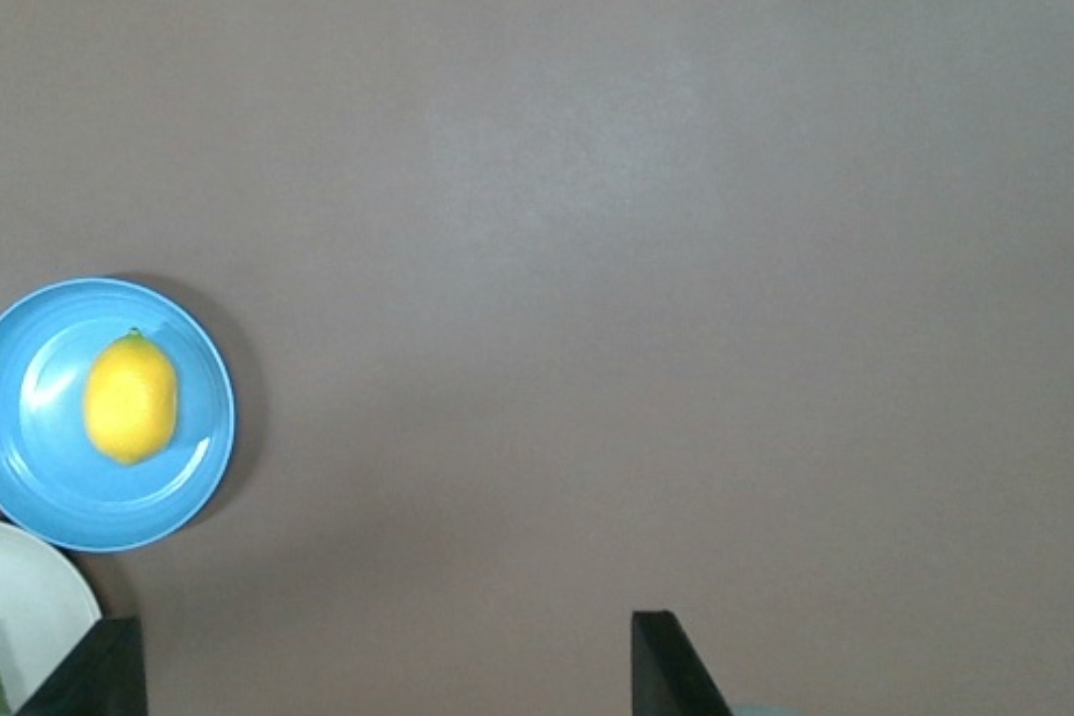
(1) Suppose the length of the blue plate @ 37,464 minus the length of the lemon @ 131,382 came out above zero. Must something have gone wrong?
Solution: no
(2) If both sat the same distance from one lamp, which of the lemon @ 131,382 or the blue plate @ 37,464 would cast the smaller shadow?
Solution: the lemon
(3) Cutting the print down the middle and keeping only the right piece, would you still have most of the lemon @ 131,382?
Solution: no
